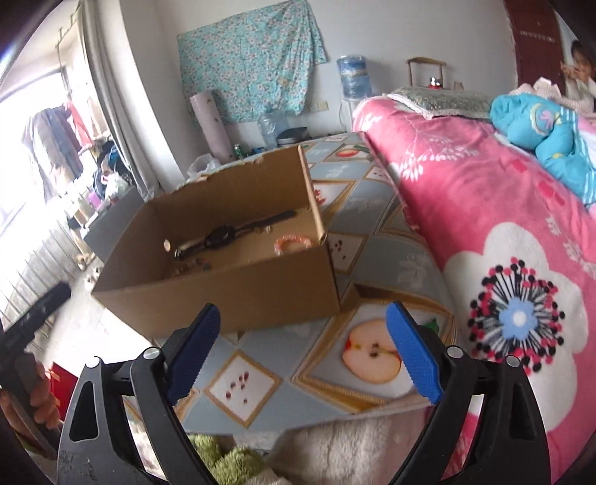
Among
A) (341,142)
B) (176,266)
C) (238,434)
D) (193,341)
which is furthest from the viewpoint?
(341,142)

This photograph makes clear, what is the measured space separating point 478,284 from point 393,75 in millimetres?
2147

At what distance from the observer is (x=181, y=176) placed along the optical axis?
166.8cm

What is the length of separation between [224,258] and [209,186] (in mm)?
119

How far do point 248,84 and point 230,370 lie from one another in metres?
2.159

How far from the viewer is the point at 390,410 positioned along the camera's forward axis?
0.149 m

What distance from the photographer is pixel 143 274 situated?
0.993 feet

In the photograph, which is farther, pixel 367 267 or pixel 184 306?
pixel 367 267

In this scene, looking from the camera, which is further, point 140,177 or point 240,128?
point 240,128

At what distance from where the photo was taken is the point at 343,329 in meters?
0.220

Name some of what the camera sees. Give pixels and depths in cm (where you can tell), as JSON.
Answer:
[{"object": "pink floral blanket", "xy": [502, 231]}, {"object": "pink bead bracelet", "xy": [292, 244]}, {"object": "open cardboard box", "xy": [223, 291], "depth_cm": 18.1}, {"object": "fluffy rug", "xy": [335, 448]}, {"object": "black watch", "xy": [223, 234], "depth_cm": 36.3}]

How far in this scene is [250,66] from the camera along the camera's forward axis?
4.961ft

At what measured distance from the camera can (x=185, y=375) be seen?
6.8cm

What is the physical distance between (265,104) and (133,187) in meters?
1.323

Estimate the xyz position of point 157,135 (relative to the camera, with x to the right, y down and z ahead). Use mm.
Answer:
(-1169, -868, 1387)

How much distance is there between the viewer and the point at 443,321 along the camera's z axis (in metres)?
0.185

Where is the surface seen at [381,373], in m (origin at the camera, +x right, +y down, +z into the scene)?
(0.069, 0.114, 0.173)

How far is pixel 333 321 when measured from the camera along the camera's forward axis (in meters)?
0.230
